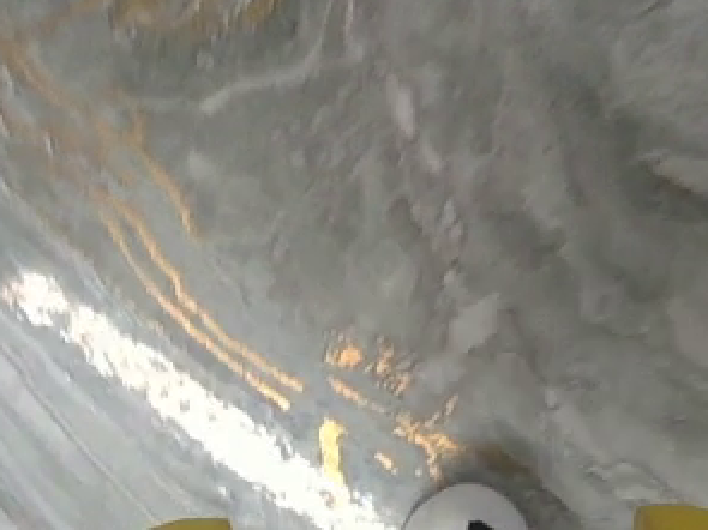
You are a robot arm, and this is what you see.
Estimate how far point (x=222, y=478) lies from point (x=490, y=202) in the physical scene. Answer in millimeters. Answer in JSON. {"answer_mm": 60}
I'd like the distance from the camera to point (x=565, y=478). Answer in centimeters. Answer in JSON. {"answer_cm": 13}
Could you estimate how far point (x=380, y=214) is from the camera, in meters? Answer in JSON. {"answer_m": 0.13}
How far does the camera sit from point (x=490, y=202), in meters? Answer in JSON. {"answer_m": 0.13}
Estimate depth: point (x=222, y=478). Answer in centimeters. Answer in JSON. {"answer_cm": 15}
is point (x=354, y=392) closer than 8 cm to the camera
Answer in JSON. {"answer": false}
